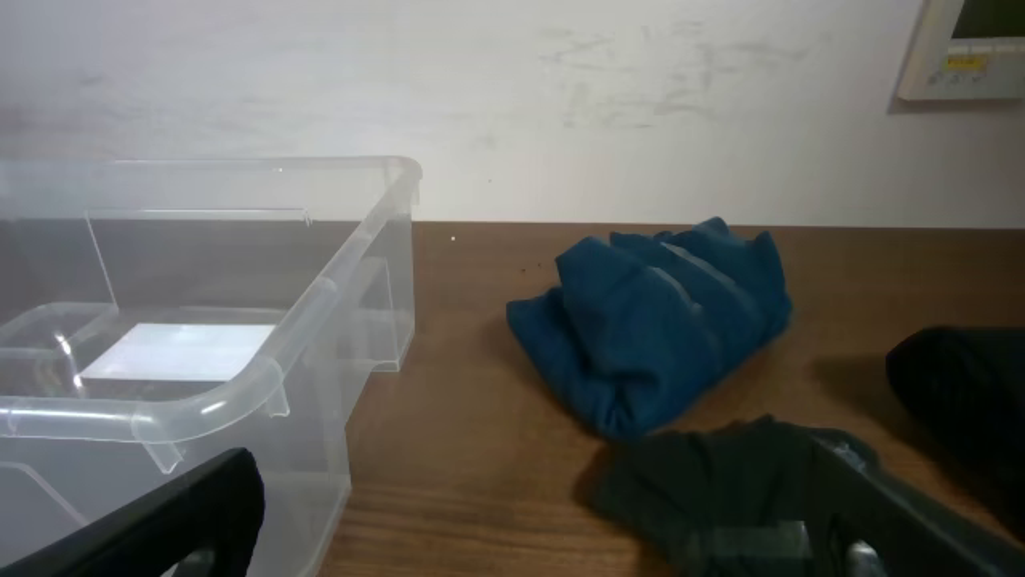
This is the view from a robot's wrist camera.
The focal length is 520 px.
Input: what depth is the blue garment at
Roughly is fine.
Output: 0.30 m.
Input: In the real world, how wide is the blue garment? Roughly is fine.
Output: 0.11 m.
